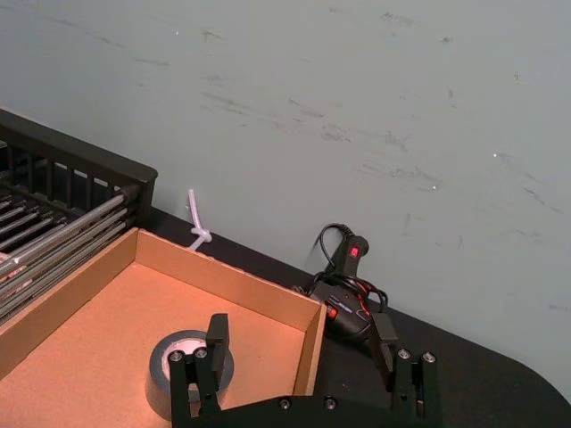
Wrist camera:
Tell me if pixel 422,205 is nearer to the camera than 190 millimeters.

no

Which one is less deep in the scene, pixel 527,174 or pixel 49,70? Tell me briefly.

Weighing pixel 527,174 against pixel 49,70 for camera distance, the nearer is pixel 527,174.

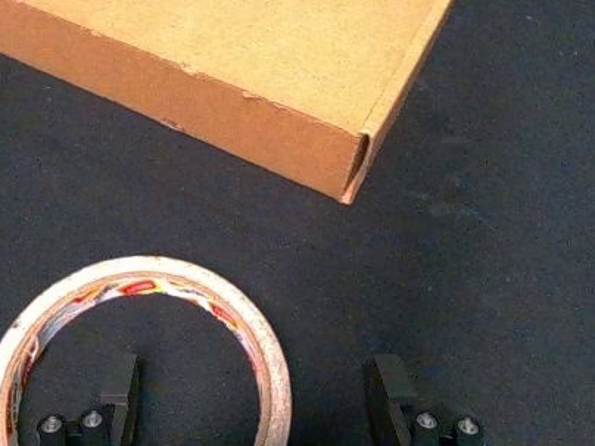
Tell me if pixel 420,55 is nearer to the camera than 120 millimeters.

no

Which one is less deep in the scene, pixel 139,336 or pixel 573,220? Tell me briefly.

Weighing pixel 139,336 against pixel 573,220 for camera distance, the nearer is pixel 139,336.

